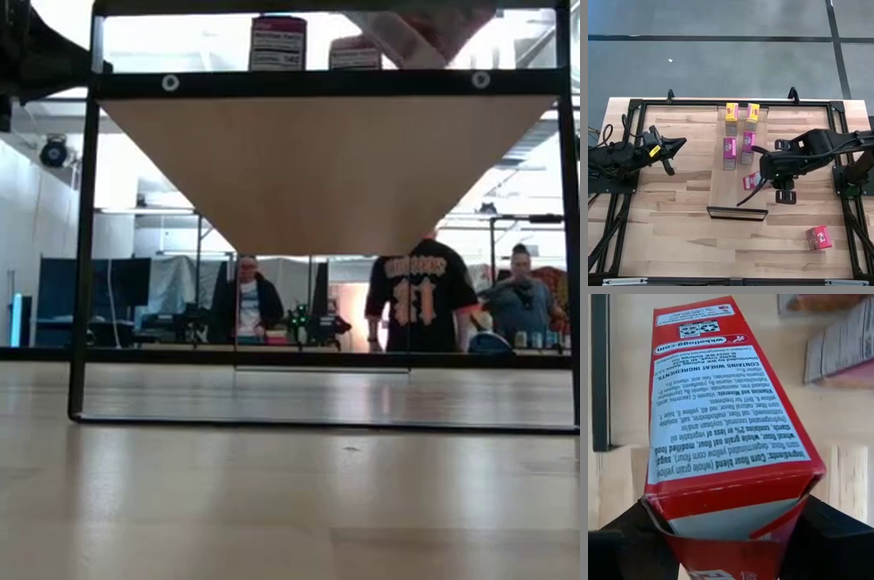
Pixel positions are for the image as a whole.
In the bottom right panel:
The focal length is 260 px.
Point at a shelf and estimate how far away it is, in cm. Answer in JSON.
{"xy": [628, 374], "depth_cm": 22.7}
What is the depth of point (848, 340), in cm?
16.1
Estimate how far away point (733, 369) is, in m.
0.084
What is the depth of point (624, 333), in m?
0.224
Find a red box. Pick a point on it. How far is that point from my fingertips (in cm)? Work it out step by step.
Where the fingertips would meet: pixel (725, 482), depth ≈ 10.9 cm
Red box: pixel (728, 437), depth ≈ 6.5 cm
Forward = object depth − fingertip depth = 6.5 − 10.9 = -4.4 cm
Right of the fingertips ≈ -0.4 cm
Down from the fingertips ≈ -1.9 cm
Distance = √(forward² + right² + down²) = √((-4.4)² + (-0.4)² + (-1.9)²) = 4.8 cm
